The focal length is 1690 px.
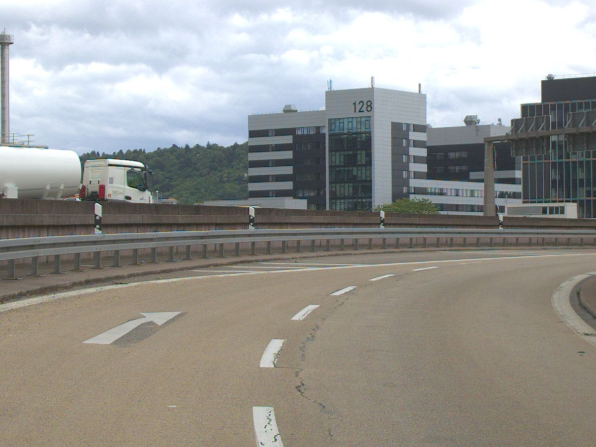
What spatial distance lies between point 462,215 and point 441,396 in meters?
59.1

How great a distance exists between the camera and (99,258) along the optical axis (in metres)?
34.0

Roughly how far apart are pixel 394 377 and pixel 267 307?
8.53m

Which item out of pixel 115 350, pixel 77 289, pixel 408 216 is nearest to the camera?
pixel 115 350

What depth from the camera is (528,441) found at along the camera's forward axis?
441 inches

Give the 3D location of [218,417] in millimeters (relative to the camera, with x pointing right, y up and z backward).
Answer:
(-556, -1353, -11828)

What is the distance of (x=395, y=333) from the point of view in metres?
20.1

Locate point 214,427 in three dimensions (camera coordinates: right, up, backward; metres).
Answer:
(-0.56, -1.36, -11.31)

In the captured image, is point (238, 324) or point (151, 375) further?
point (238, 324)

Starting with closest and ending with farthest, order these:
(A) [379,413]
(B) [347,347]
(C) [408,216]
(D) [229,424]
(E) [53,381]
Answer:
(D) [229,424] → (A) [379,413] → (E) [53,381] → (B) [347,347] → (C) [408,216]

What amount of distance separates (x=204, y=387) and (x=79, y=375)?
114 cm

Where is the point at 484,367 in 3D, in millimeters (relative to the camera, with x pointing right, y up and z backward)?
(1794, -1378, -16313)

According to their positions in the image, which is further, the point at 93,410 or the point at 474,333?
the point at 474,333

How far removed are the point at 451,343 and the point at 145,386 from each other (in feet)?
20.4

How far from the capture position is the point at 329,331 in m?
20.0

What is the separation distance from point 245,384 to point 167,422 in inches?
100

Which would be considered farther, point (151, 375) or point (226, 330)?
point (226, 330)

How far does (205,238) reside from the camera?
37228mm

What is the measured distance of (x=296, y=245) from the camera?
45.8 m

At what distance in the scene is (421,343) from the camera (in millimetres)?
18640

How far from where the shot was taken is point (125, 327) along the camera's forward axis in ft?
62.1

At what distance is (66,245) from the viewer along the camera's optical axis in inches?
1077

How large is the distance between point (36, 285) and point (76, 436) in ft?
47.5
